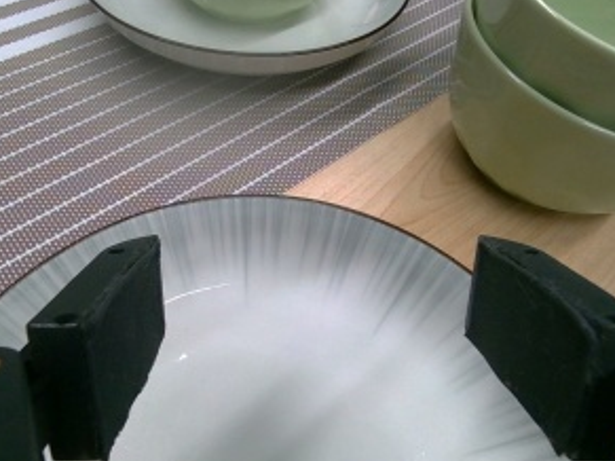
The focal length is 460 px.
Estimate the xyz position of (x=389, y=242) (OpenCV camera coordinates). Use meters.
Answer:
(0.026, 0.004, 0.150)

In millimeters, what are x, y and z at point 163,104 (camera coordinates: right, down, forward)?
(-71, -62, 222)

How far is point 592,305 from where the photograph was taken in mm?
73

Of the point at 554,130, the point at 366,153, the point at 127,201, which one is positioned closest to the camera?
the point at 554,130

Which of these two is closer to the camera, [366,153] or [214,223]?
[214,223]

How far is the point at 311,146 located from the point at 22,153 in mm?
131

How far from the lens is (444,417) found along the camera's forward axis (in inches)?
5.68

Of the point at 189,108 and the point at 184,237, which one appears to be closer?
the point at 184,237

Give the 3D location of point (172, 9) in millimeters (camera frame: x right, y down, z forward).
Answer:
(-79, -128, 263)

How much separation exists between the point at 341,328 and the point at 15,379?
0.112 meters

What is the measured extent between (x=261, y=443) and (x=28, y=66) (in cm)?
21.4

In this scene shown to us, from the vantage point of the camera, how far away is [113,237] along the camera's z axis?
0.136 metres

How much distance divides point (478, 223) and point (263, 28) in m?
0.155

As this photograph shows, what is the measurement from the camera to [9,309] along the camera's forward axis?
0.392 feet

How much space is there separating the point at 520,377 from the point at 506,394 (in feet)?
0.203

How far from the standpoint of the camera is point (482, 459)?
13.7 centimetres

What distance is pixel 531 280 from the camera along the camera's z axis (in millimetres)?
82

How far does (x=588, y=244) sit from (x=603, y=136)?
72mm

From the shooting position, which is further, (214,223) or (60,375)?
(214,223)

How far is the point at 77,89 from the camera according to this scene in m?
0.220

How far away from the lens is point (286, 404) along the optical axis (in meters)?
0.147

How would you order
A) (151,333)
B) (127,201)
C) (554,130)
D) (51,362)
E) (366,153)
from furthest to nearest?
(366,153), (127,201), (554,130), (151,333), (51,362)

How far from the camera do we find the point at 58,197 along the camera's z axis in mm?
185
